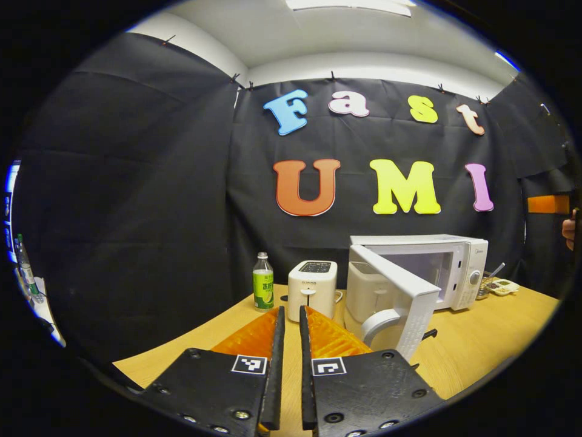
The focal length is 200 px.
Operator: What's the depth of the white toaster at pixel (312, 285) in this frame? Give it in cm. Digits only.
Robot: 43.8
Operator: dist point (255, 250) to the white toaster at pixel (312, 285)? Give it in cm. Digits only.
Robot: 51.6
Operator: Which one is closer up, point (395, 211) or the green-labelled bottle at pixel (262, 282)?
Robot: green-labelled bottle at pixel (262, 282)
